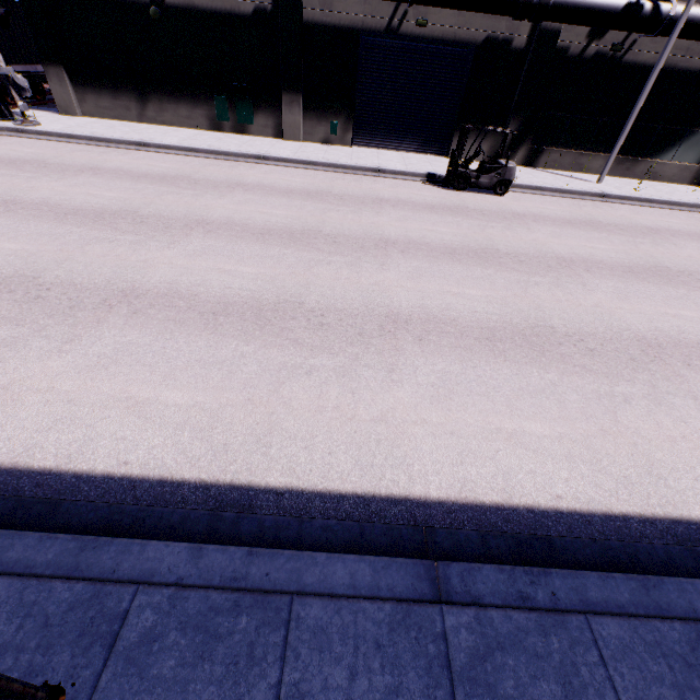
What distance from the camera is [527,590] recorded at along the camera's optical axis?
10.1 feet

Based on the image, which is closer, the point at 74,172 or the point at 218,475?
the point at 218,475

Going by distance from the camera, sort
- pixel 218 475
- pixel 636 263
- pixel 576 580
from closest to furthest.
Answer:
pixel 576 580 → pixel 218 475 → pixel 636 263

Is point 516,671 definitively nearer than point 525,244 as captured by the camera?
Yes

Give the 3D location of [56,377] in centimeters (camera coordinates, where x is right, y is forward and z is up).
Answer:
(-402, 480, -38)

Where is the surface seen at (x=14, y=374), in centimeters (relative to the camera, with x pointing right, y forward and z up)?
(-457, 477, -34)

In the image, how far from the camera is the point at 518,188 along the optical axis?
50.5ft

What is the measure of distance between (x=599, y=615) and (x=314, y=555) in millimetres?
2507

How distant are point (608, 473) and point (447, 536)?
247cm

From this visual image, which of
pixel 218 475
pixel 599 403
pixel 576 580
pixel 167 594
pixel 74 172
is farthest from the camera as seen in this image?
pixel 74 172

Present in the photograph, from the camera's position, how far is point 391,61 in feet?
52.6

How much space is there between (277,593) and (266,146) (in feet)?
59.1

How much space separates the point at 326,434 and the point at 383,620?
208cm

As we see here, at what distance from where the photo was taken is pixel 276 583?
2.94 m

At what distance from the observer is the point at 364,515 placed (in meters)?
3.74

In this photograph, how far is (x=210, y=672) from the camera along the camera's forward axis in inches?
98.7

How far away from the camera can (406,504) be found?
3879 millimetres

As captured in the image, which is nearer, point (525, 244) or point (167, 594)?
point (167, 594)

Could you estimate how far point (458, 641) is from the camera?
278 centimetres

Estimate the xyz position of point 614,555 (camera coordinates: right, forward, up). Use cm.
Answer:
(272, 360, -211)

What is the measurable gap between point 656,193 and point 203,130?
22.2 metres

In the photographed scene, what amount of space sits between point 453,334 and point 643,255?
855 cm

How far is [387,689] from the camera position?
2.52m
